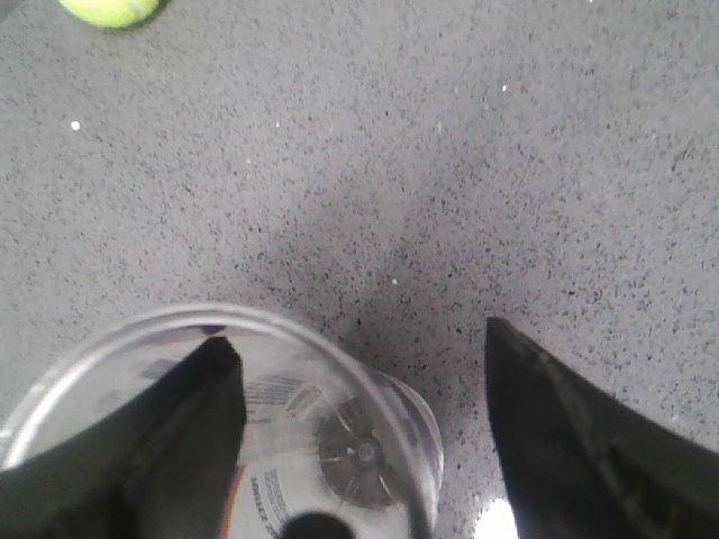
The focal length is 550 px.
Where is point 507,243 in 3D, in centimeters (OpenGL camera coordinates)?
(8.0, 0.1, -30.0)

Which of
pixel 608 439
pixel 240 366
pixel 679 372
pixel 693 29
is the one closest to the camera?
pixel 608 439

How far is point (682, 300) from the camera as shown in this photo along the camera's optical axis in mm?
279

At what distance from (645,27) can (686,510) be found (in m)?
0.324

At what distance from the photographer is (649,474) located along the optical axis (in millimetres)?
65

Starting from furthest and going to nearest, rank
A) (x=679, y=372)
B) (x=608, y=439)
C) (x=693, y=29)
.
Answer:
(x=693, y=29)
(x=679, y=372)
(x=608, y=439)

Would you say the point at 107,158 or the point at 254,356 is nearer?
the point at 254,356

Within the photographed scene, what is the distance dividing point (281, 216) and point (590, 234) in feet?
0.566

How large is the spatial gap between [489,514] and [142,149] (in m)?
0.290

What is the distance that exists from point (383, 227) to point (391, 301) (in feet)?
0.141

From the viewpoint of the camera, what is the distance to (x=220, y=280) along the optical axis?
0.323 metres

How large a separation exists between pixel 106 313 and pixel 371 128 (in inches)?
7.57

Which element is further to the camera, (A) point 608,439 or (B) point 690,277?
(B) point 690,277

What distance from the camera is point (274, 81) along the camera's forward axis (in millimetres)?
350

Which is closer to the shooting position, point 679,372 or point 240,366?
point 240,366

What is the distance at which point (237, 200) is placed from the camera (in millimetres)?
334

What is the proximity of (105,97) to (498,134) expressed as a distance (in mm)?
255

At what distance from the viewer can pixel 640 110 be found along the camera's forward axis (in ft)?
1.003

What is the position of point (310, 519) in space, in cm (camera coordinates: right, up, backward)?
(-0.6, -3.0, -6.1)

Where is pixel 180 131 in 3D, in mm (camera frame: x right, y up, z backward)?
(-115, 72, -352)

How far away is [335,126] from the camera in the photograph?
0.335m

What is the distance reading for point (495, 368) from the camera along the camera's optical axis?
114mm

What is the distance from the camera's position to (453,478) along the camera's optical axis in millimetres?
275
